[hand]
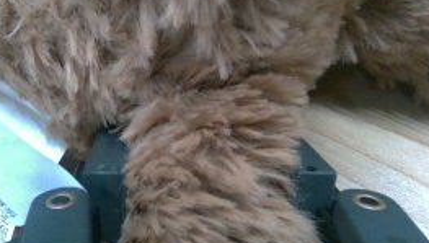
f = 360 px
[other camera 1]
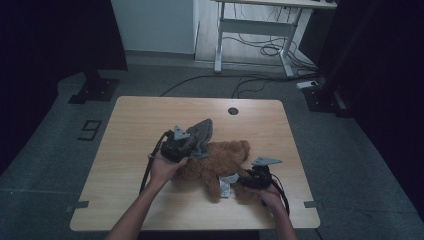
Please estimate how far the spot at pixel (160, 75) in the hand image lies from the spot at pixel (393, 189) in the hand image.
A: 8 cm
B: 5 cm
A
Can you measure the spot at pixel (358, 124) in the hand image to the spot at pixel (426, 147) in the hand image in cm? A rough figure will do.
2 cm.
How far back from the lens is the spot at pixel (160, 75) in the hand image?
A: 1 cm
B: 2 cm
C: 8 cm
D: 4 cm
C
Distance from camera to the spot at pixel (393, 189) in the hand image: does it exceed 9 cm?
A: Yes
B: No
A
